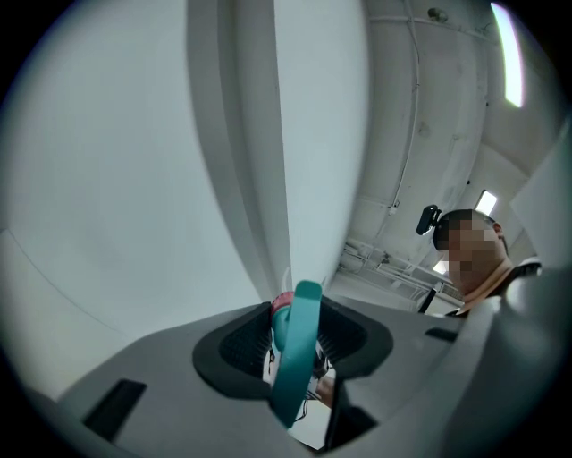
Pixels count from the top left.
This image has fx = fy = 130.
Is the surface at (394, 243) in front of the surface at (258, 143), as seen from the camera? Reply YES or NO.
NO

Is the surface at (234, 108) in front of the surface at (334, 242), as seen from the camera? Reply YES or NO.
YES

Is the surface at (366, 261) in front of the surface at (221, 167), as seen from the camera? Reply YES or NO.
NO

At what distance from the camera does the surface at (234, 194) appear? (in meters) Tell me briefly.
Roughly 0.427 m from the viewpoint.

